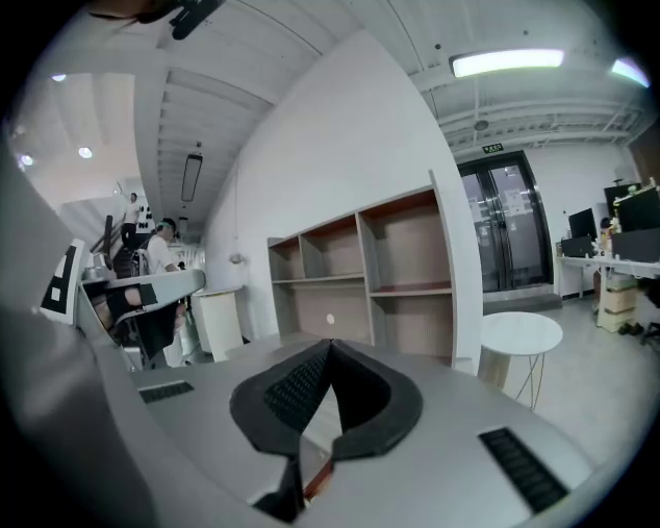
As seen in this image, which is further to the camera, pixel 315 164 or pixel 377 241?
pixel 315 164

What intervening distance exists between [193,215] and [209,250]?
40.25 inches

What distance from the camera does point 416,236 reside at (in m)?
0.510

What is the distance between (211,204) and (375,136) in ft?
11.441

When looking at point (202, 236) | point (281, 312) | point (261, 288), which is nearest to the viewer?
point (281, 312)

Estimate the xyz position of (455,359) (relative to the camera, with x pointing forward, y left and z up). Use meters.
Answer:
(0.332, -0.354, -0.274)

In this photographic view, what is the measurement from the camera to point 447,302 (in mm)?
449

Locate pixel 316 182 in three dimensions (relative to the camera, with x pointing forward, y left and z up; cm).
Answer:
(81.0, 7.3, 45.1)

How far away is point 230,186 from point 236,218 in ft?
2.158

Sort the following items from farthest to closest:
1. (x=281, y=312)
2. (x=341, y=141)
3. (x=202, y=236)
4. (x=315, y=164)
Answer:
1. (x=202, y=236)
2. (x=281, y=312)
3. (x=315, y=164)
4. (x=341, y=141)

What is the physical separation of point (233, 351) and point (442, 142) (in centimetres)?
133.6

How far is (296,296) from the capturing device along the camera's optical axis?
3.149 feet

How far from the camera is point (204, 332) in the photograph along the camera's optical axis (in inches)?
52.10

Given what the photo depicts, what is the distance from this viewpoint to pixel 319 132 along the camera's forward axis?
2.570ft

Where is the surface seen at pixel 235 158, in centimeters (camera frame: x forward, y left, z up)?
(179.4, 135.0, 149.4)

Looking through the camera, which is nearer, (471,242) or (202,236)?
(471,242)

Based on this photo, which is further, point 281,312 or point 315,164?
point 281,312

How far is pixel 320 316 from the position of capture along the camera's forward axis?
32.96 inches

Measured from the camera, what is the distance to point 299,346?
2.464ft

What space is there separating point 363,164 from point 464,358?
872mm

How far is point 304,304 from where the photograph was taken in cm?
91.4

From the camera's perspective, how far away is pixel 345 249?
0.716 metres

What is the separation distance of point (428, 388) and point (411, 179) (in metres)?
0.692
